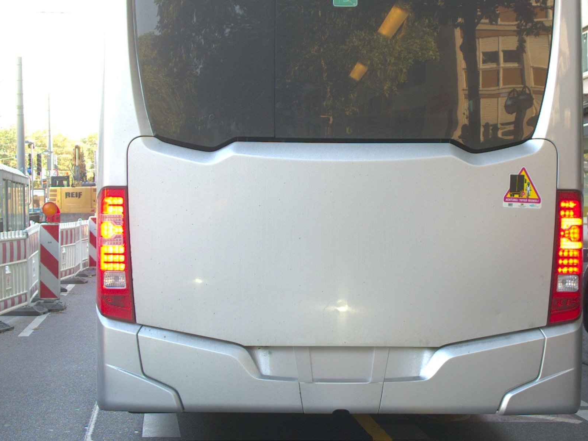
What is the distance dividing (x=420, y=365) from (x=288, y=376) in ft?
2.18

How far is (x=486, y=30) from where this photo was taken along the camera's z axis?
6.23 metres

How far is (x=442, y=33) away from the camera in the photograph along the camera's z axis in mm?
6276

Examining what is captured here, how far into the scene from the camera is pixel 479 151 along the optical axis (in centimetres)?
637

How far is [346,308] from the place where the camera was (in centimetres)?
626

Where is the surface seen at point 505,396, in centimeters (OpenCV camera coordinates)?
(106, 88, 633)

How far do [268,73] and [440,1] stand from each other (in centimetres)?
93

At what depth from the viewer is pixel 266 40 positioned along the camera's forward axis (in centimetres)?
626

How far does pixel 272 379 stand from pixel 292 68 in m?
1.55

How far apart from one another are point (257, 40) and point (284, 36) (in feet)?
0.50

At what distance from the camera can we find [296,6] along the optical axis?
6280 mm

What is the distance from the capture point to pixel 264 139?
6.26 m

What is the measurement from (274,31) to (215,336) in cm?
154

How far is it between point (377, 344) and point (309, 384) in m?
0.39

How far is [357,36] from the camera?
6271 mm

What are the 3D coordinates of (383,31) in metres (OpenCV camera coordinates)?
(0.45, -0.93, 6.24)

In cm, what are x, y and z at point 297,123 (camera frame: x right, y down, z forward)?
(2, -48, 627)

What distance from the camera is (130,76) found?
6.25m
